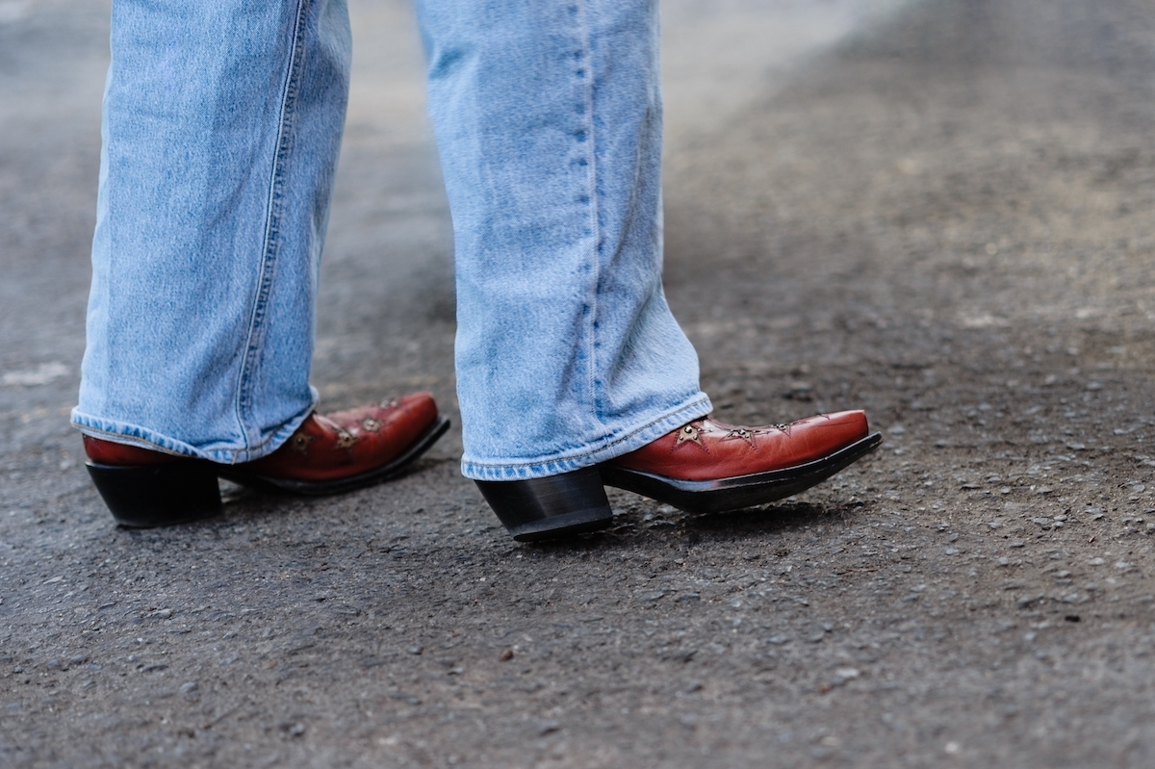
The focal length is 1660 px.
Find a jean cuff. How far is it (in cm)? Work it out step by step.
Location: (600, 452)
Endpoints: (466, 475), (712, 409)
Apparent size = sqrt((712 - 466)^2 + (475 - 409)^2) = 255 px
Actual size: about 18.3 cm
Distance from the camera = focal length * actual size / apparent size = 1660 * 18.3 / 255 = 119.1 cm
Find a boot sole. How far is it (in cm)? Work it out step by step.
Location: (203, 490)
Endpoints: (103, 497), (443, 434)
Apparent size = sqrt((443 - 103)^2 + (497 - 434)^2) = 346 px
Actual size: about 27.2 cm
Distance from the camera = focal length * actual size / apparent size = 1660 * 27.2 / 346 = 130.5 cm
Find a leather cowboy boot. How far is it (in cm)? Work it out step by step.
Location: (688, 474)
Endpoints: (498, 512), (879, 435)
Apparent size = sqrt((879 - 498)^2 + (512 - 435)^2) = 389 px
Actual size: about 28.0 cm
Distance from the camera = focal length * actual size / apparent size = 1660 * 28.0 / 389 = 119.5 cm
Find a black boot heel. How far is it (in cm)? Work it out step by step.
Location: (550, 504)
Endpoints: (490, 504), (608, 503)
Apparent size = sqrt((608 - 490)^2 + (504 - 503)^2) = 118 px
Actual size: about 8.5 cm
Distance from the camera = focal length * actual size / apparent size = 1660 * 8.5 / 118 = 119.6 cm
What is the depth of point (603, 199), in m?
1.15
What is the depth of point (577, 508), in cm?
118.8
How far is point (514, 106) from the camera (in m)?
1.13
